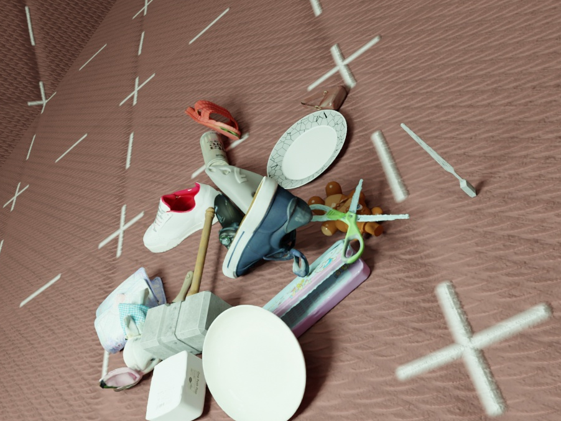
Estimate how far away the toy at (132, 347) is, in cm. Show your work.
Edges: (140, 303), (115, 391)
True size across the line of sight ≈ 17.8 cm
Size in pixels = sqrt((140 - 115)^2 + (391 - 303)^2) = 91 px
Focal length ≈ 570 px
Depth = focal length * true size / size in pixels = 570 * 17.8 / 91 = 111.5 cm
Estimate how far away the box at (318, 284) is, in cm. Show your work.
Edges: (286, 325), (361, 259)
True size across the line of sight ≈ 15.8 cm
Size in pixels = sqrt((361 - 286)^2 + (325 - 259)^2) = 100 px
Depth = focal length * true size / size in pixels = 570 * 15.8 / 100 = 90.1 cm
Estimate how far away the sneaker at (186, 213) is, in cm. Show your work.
Edges: (197, 182), (160, 252)
True size across the line of sight ≈ 17.6 cm
Size in pixels = sqrt((197 - 160)^2 + (252 - 182)^2) = 79 px
Depth = focal length * true size / size in pixels = 570 * 17.6 / 79 = 127.0 cm
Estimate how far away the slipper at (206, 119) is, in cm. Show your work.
Edges: (187, 108), (241, 134)
True size across the line of sight ≈ 14.8 cm
Size in pixels = sqrt((241 - 187)^2 + (134 - 108)^2) = 60 px
Depth = focal length * true size / size in pixels = 570 * 14.8 / 60 = 140.6 cm
